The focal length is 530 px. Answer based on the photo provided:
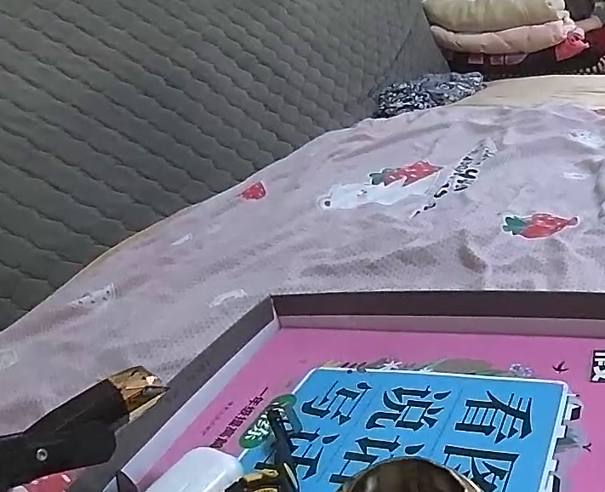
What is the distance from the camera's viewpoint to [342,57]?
4.522ft

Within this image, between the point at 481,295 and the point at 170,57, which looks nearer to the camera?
the point at 481,295

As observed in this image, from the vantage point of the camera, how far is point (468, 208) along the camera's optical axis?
1.765 feet

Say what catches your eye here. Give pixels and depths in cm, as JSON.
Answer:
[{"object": "white earbud case", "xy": [185, 490], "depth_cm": 23.7}]

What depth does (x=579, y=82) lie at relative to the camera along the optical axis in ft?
4.57

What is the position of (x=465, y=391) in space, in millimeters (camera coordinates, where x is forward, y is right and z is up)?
(274, 91, -81)

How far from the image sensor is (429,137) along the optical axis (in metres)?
0.88

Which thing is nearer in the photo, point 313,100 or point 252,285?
point 252,285

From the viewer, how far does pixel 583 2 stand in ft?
6.55

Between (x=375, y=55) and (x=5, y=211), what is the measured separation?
1128 mm

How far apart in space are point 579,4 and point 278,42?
5.302ft

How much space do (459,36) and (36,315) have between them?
1708 mm

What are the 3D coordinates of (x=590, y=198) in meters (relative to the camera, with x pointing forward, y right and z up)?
(0.490, 0.295, 0.063)

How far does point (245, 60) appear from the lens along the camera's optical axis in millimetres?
1121

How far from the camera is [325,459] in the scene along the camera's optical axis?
0.843 ft

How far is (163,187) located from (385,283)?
1.968 feet

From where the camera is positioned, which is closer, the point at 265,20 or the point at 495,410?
the point at 495,410

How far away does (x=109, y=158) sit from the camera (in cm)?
85.6
